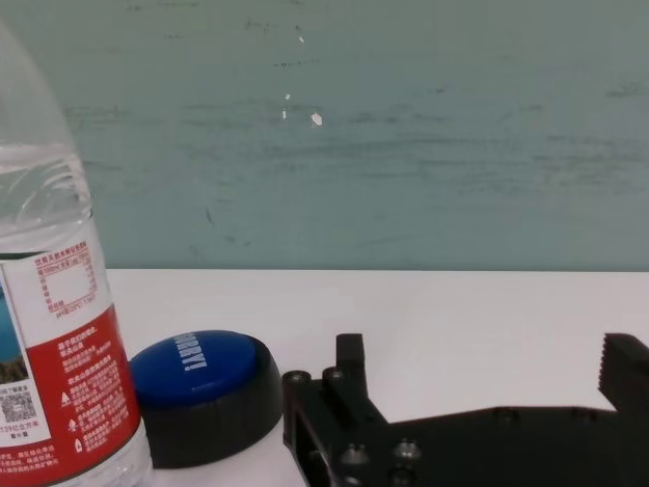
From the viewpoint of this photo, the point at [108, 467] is 240 millimeters away.
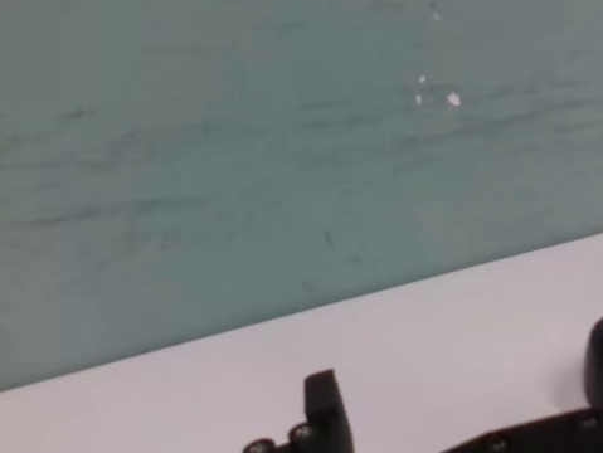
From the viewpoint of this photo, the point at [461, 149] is 534 millimeters away.
